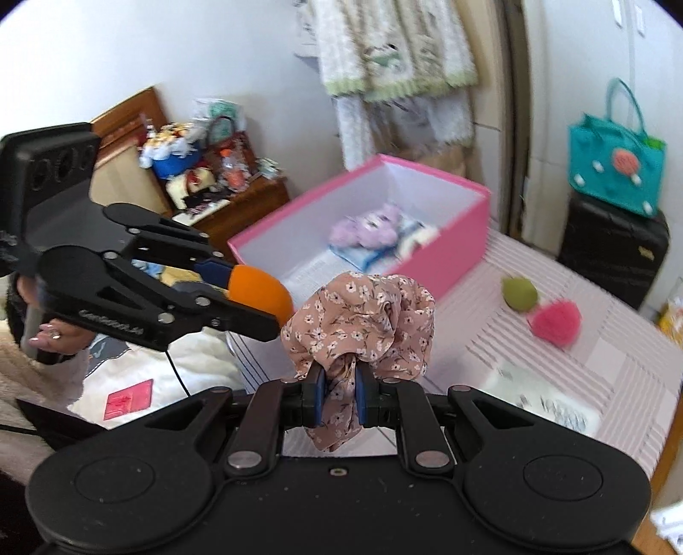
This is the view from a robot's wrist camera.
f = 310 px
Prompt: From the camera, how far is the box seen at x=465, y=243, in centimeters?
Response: 36.5

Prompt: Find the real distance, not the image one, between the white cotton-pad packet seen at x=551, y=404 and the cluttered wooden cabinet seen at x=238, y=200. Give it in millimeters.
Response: 1126

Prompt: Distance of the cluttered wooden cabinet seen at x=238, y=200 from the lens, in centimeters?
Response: 109.9

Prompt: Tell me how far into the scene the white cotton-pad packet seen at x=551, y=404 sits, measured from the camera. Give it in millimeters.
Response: 247

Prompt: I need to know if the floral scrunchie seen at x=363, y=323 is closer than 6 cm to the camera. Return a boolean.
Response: False

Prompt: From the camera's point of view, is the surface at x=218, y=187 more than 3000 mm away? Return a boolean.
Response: False

